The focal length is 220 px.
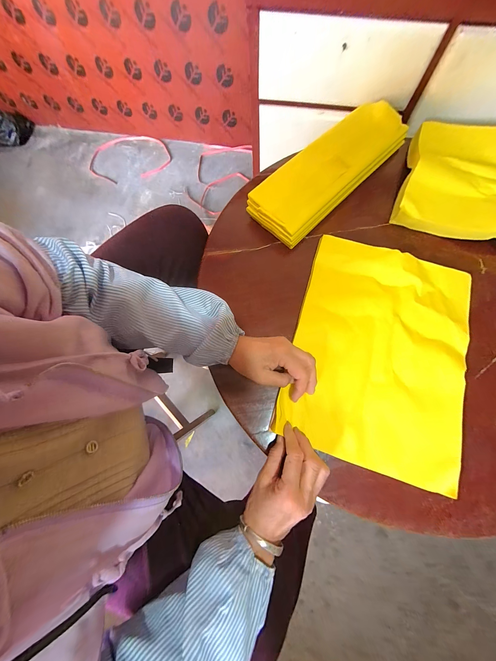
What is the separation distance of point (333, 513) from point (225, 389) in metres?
0.720

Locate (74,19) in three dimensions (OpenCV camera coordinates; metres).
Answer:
(-0.660, -1.184, 0.843)

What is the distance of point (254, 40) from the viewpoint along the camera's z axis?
47.3cm

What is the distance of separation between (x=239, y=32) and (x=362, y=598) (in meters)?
1.933

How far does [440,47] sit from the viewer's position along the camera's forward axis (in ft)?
1.366

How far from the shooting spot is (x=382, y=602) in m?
0.680

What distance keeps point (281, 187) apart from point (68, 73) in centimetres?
140.9

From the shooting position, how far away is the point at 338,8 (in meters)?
0.403

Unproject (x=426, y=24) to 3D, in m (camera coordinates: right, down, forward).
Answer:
(0.313, -0.536, 0.388)

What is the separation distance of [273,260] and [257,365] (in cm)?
22.3

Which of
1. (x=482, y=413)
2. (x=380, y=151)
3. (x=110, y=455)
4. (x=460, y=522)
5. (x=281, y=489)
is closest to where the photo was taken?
(x=110, y=455)

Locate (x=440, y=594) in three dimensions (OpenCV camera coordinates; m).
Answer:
(0.568, 0.778, 0.653)

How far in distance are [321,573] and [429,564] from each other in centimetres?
33.3

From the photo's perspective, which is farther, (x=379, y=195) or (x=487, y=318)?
(x=379, y=195)

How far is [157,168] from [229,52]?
548 millimetres

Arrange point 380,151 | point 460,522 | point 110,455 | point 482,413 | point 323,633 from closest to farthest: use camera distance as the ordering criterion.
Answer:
point 110,455 → point 460,522 → point 482,413 → point 380,151 → point 323,633

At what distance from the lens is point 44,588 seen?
0.151m

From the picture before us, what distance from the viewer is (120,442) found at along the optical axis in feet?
0.750

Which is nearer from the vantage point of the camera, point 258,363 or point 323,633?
point 258,363

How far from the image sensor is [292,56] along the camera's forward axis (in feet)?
1.534

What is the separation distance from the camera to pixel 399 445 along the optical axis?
31.7 cm

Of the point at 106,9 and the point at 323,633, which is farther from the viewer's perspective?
the point at 106,9

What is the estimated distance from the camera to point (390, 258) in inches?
15.08
